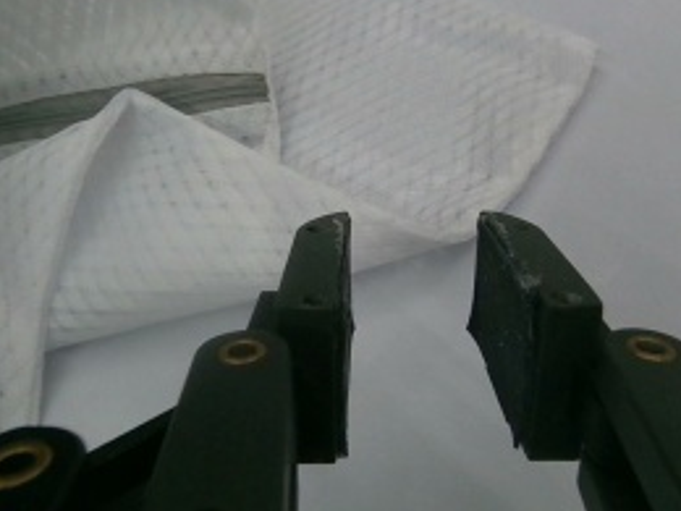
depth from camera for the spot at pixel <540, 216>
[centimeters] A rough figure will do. 16 centimeters
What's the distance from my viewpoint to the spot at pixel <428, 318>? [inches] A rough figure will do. 6 inches
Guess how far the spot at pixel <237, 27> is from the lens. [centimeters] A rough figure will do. 21 centimeters
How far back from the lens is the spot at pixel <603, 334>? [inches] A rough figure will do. 3 inches
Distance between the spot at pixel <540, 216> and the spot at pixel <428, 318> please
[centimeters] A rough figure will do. 4 centimeters
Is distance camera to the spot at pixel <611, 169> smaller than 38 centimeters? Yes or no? Yes
